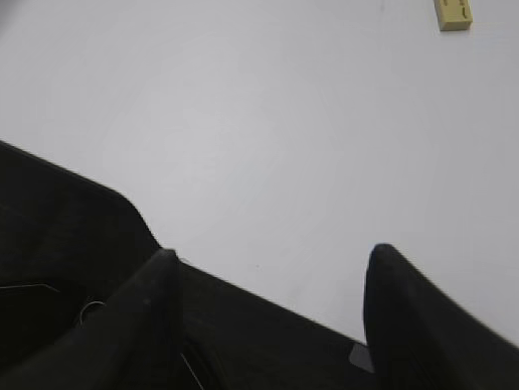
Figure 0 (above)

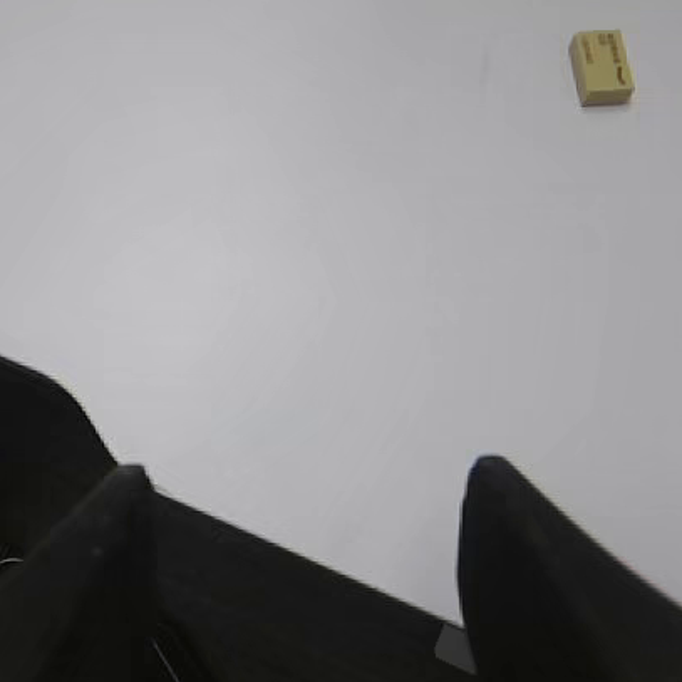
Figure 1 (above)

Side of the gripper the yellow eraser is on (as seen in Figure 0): right
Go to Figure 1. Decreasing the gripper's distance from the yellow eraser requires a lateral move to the right.
